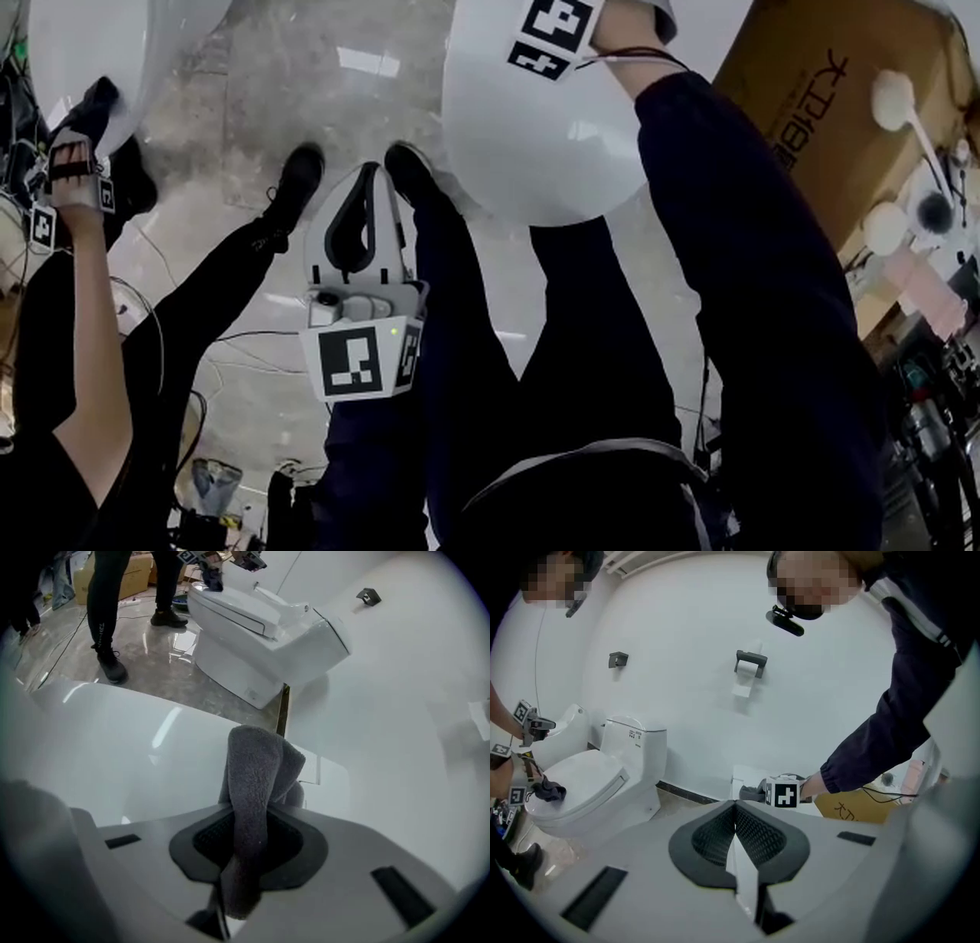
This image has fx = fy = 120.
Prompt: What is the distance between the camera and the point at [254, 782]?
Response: 9.6 cm

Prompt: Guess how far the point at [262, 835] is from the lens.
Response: 8.3 cm

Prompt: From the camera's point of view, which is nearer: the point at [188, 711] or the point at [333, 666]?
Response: the point at [188, 711]

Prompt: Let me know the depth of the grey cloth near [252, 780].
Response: 9.6 cm

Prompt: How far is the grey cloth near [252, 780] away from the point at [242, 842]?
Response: 5.2 cm

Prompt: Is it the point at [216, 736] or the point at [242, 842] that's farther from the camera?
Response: the point at [216, 736]

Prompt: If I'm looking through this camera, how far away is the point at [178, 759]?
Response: 9.6 cm

